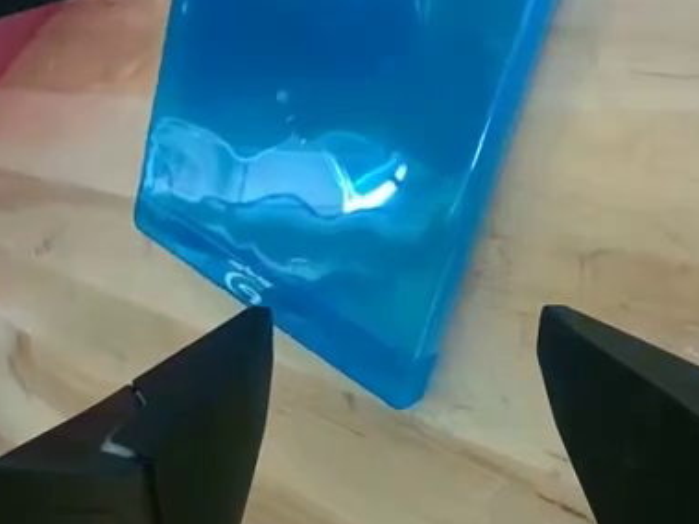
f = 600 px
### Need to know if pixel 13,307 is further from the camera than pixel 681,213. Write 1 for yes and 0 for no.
1

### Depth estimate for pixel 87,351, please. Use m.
0.300m

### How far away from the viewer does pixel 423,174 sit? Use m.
0.161m

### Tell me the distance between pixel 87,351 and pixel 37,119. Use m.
0.122m

